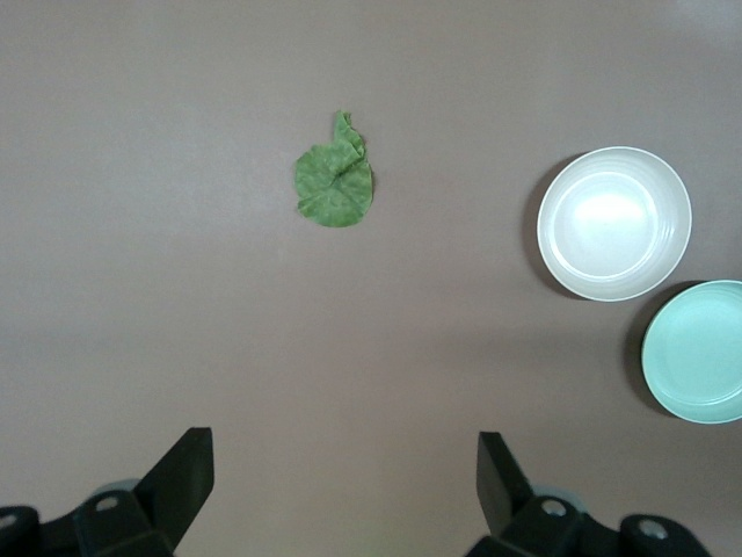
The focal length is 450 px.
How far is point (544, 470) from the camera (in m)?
0.646
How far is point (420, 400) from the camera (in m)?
0.634
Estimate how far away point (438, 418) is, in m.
0.637
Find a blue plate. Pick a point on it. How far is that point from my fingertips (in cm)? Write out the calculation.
Where the fingertips would meet: pixel (346, 453), depth ≈ 16.4 cm
Blue plate: pixel (691, 353), depth ≈ 61.4 cm
Forward = object depth - fingertip depth = 61.4 - 16.4 = 45.0 cm
Right of the fingertips ≈ 44.8 cm
Down from the fingertips ≈ 3.4 cm
Total distance = √(forward² + right² + down²) = √(45.0² + 44.8² + 3.4²) = 63.6 cm
